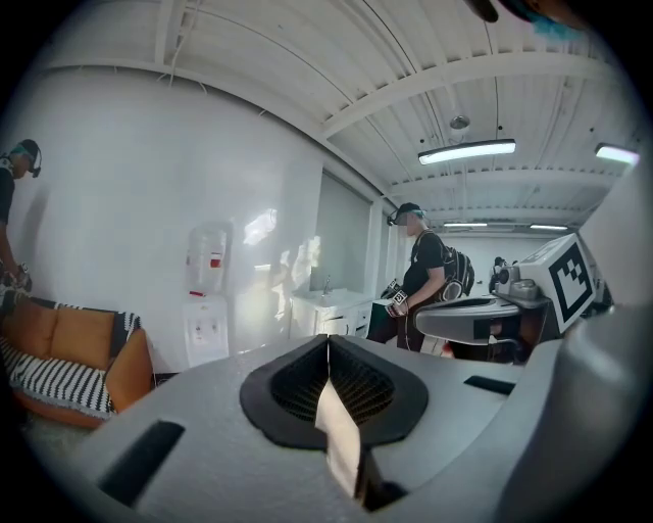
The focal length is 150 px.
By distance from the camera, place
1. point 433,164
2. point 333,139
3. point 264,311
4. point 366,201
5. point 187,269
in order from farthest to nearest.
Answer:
point 366,201 → point 433,164 → point 333,139 → point 264,311 → point 187,269

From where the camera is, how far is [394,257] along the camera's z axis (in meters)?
3.866

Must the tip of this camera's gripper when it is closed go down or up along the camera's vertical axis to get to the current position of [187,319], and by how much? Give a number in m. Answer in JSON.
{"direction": "down", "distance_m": 0.327}

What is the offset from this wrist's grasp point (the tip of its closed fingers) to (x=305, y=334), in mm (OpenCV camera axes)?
(-217, 717, 1360)

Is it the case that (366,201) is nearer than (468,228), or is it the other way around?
(366,201)

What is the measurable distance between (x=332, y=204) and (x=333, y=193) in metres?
0.192

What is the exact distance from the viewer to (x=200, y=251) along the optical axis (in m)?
0.844

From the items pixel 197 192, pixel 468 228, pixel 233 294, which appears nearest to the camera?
pixel 197 192

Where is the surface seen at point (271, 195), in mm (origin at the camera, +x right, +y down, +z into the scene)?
(-548, -644, 1447)

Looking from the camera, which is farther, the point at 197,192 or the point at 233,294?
the point at 233,294

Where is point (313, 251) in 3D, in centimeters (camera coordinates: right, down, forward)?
(-16.3, -9.7, 201.9)

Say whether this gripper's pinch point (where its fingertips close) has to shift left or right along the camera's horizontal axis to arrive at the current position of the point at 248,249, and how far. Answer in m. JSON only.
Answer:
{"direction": "left", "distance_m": 0.717}

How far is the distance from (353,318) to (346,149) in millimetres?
2383

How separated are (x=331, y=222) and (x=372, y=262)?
1.357 m

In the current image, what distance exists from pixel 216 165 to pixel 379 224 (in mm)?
2959

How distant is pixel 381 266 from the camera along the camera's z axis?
11.255 feet

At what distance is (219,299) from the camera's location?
0.947 metres

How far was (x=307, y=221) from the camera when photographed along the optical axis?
178.7 centimetres

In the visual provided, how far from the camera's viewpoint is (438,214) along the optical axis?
3841 mm

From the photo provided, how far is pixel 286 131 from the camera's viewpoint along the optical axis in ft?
4.803

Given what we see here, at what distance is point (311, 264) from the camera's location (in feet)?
6.086

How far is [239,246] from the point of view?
1.257 m

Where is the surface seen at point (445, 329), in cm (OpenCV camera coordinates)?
(10.0, 5.9, 10.3)

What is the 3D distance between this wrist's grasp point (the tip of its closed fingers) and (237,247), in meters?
1.391

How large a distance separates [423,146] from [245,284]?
2.831 meters

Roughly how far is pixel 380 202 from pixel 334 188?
1.401 meters

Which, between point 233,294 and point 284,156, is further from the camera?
point 284,156
